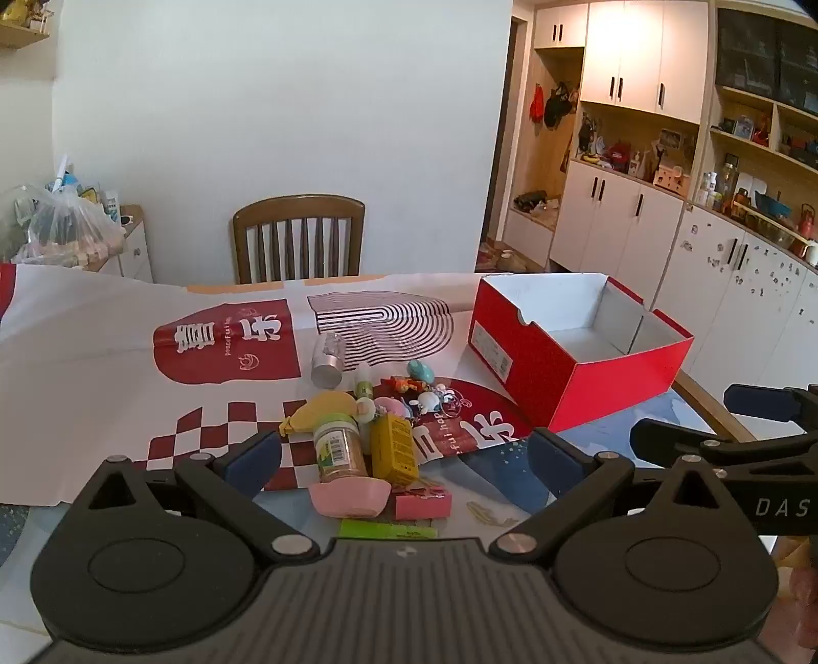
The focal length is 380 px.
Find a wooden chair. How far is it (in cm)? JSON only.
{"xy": [299, 238], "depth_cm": 129.1}
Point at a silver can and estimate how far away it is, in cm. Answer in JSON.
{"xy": [327, 360], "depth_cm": 45.3}
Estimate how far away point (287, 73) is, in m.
0.964
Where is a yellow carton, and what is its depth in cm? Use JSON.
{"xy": [392, 450], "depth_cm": 34.3}
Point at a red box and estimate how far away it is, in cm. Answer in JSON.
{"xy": [604, 388], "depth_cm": 41.6}
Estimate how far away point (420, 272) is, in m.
1.562
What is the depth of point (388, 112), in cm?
115.7
